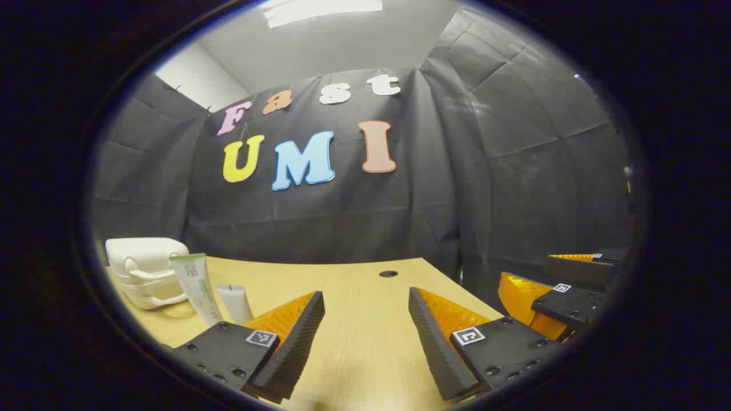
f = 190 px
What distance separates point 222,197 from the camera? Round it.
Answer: Roughly 64 cm
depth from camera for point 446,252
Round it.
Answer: Roughly 66 cm
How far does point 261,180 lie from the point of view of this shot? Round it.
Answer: Roughly 66 cm
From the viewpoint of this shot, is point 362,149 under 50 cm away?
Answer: No
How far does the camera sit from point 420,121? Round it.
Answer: Roughly 67 cm
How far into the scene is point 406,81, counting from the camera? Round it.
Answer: Roughly 68 cm
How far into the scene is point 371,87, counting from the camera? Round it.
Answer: Roughly 69 cm
